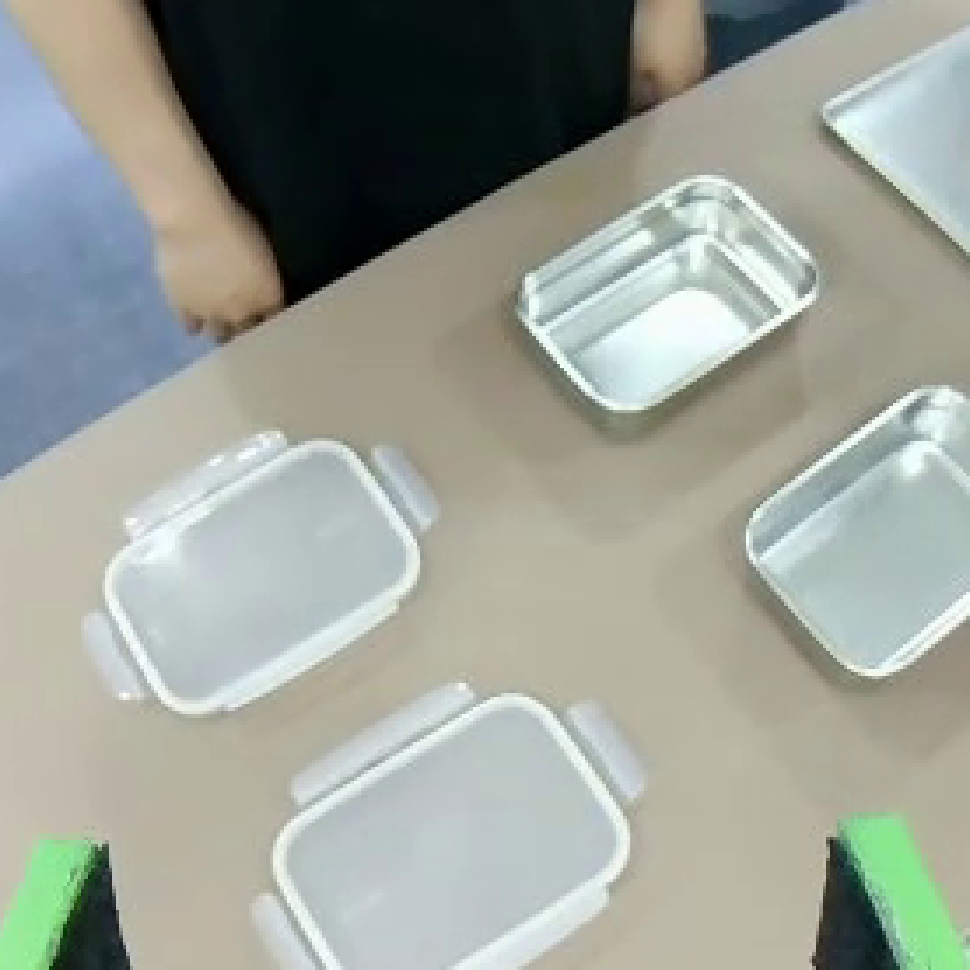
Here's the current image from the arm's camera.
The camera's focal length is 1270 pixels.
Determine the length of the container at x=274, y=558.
0.236 metres

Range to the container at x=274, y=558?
0.791 metres

